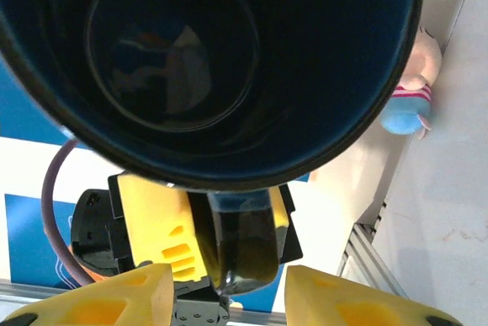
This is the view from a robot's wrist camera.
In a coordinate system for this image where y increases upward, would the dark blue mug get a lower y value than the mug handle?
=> No.
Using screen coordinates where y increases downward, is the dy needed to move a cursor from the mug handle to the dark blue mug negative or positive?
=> Negative.
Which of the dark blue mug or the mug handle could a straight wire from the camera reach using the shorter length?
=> The mug handle.
